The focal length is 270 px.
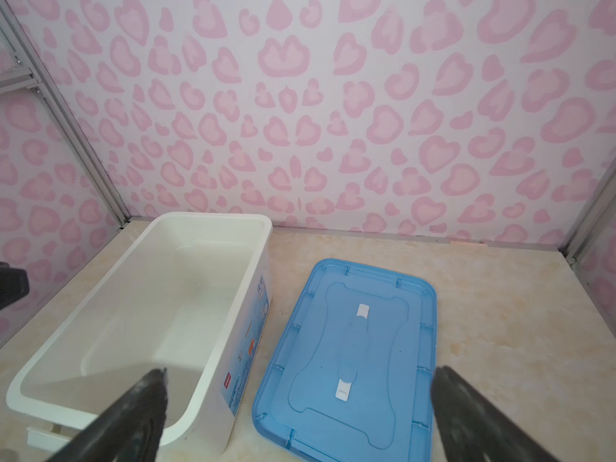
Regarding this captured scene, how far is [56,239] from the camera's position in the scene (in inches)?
27.20

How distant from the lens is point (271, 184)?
684 mm

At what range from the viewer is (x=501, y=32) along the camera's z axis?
1.410 ft

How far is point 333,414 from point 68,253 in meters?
0.794

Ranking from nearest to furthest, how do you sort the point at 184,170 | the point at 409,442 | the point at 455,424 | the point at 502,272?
the point at 455,424
the point at 409,442
the point at 502,272
the point at 184,170

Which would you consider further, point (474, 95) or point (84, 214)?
point (84, 214)

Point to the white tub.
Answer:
(265, 254)

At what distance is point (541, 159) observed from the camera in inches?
20.58

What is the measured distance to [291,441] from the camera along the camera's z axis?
0.378 meters

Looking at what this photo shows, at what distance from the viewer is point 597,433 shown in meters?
0.365

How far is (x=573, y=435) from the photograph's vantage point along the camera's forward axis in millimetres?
366

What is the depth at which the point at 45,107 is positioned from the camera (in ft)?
2.121

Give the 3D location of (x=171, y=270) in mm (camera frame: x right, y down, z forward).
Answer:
(-270, 73, 526)

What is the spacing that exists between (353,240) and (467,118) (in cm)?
32.5

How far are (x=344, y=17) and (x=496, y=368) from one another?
0.583 meters

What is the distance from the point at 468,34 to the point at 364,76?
166 mm

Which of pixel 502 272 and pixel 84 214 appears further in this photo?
pixel 84 214

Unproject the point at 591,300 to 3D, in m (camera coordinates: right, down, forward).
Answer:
(0.498, 0.114, 0.499)
